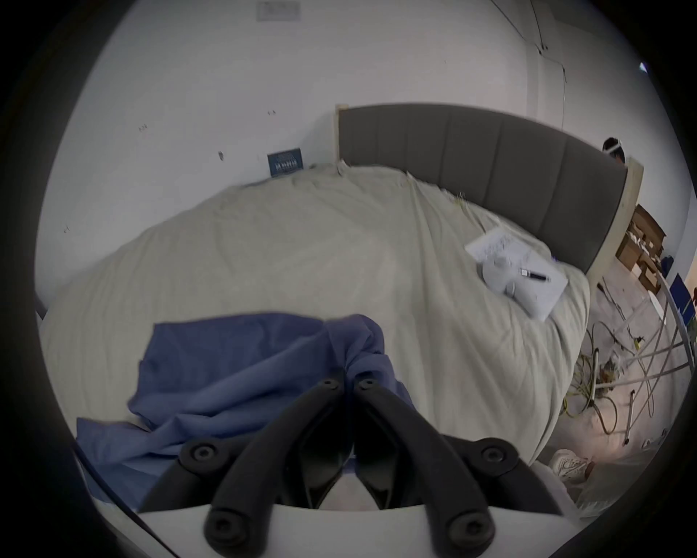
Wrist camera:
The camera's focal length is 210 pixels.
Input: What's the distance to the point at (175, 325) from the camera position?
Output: 24.2cm
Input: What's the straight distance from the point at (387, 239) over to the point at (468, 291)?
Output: 17.8cm
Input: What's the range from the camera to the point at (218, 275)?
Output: 32.9cm
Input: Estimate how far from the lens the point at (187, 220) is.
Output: 56.7cm
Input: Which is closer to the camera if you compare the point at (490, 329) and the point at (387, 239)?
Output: The point at (490, 329)
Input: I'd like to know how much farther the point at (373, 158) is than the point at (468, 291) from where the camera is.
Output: 44.3cm
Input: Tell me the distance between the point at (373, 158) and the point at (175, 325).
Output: 83.3cm
